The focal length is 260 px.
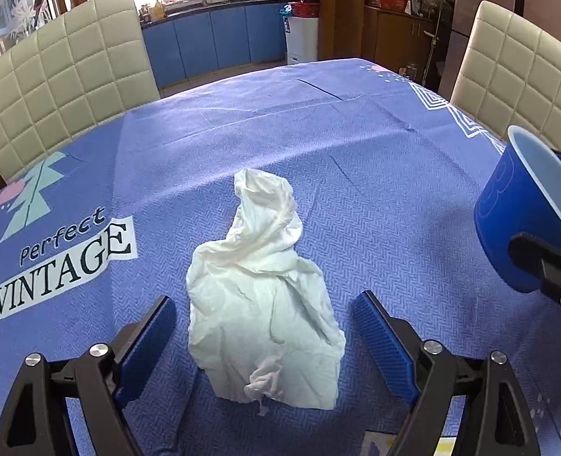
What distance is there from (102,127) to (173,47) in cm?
251.2

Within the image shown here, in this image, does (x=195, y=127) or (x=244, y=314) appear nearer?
(x=244, y=314)

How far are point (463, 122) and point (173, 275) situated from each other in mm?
330

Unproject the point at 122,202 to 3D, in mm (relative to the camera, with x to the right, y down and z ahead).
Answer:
(-115, -18, 164)

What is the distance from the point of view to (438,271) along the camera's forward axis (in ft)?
0.417

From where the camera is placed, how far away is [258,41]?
225.5 centimetres

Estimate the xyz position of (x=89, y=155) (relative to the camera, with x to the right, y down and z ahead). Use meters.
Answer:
(-0.198, -0.077, 0.211)

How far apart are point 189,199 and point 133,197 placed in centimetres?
4.7

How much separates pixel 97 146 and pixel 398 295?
0.980ft

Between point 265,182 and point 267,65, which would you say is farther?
point 267,65

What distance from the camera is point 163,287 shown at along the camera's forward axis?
0.412 feet

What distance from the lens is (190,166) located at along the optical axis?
0.184 meters

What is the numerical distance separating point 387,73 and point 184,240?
36.5cm

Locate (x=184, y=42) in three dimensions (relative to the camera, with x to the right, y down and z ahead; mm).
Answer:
(-919, -1835, 1956)

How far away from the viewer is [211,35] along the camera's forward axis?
2.010 meters

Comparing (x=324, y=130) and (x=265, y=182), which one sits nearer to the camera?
(x=265, y=182)

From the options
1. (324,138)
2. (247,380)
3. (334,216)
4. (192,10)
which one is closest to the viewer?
(247,380)

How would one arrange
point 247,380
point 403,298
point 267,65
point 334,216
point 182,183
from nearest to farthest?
1. point 247,380
2. point 403,298
3. point 334,216
4. point 182,183
5. point 267,65

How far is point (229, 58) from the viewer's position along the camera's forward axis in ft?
7.510

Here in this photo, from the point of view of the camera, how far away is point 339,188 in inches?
6.52

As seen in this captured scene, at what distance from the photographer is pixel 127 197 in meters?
0.167

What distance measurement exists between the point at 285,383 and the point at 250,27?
2.944 metres

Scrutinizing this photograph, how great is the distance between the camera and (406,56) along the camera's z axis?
1.281m
